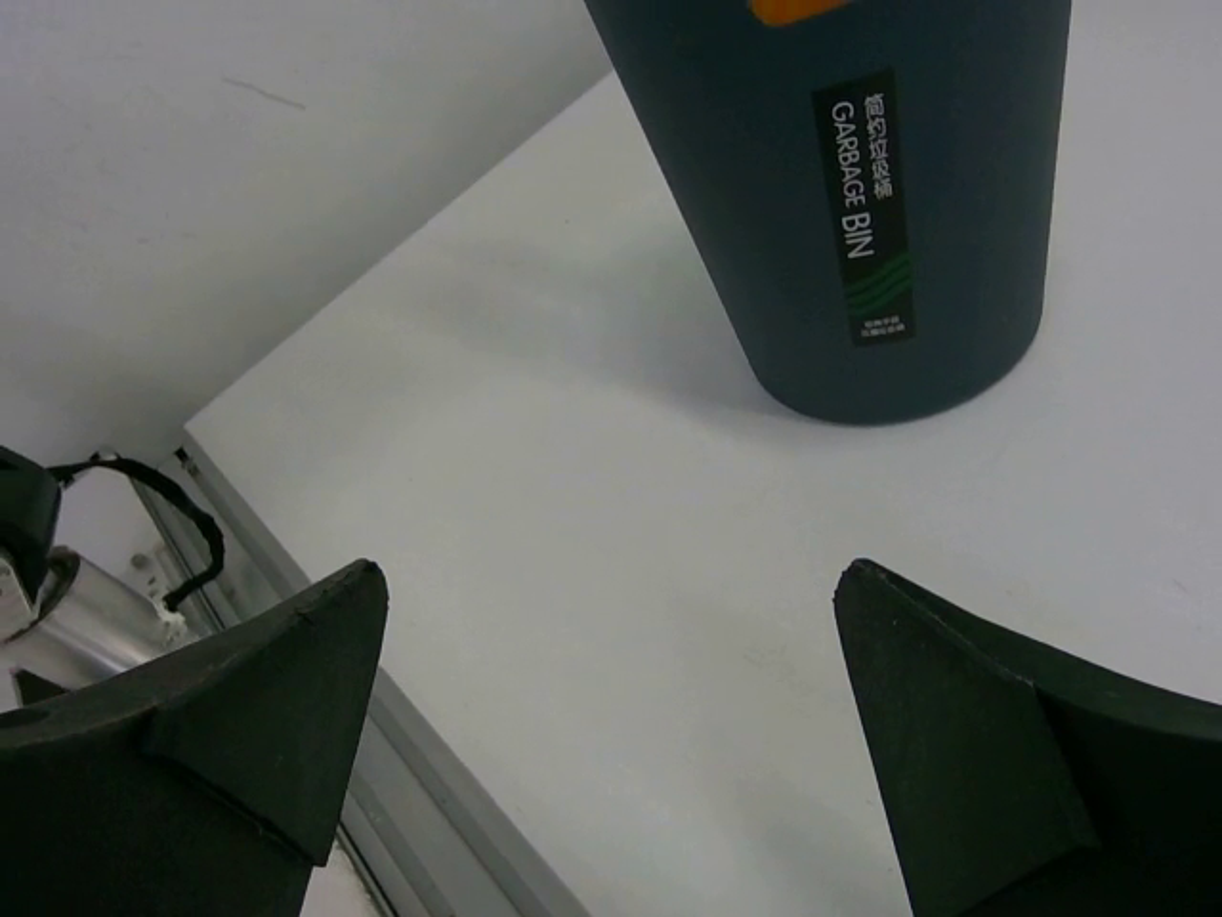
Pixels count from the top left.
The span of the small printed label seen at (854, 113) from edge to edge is 2.6 cm.
